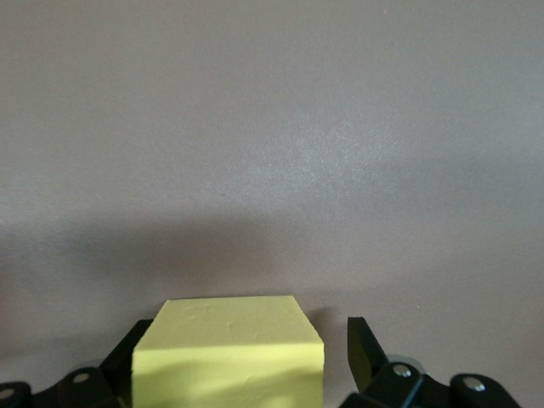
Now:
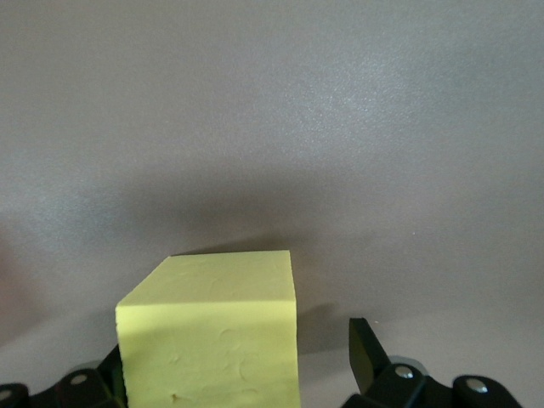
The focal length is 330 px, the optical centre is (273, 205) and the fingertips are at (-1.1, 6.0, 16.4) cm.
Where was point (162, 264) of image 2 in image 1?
[165, 308]
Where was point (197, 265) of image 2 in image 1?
[203, 309]
